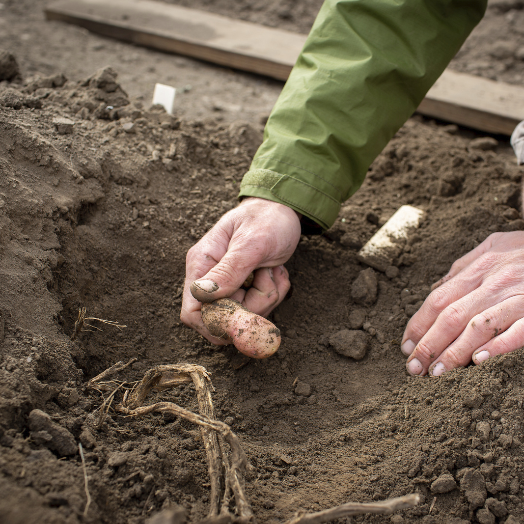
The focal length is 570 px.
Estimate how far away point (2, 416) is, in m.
0.39
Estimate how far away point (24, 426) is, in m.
0.40
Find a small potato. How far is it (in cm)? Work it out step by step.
Position in the image: (241, 327)
Edge pixels: (202, 306), (277, 348)
Size in pixels = √((277 − 202)² + (348 − 306)²) = 86 px
True size ≈ 7.7 cm
Depth = focal length × true size / size in pixels = 570 × 7.7 / 86 = 51.0 cm
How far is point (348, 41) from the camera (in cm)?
57.7
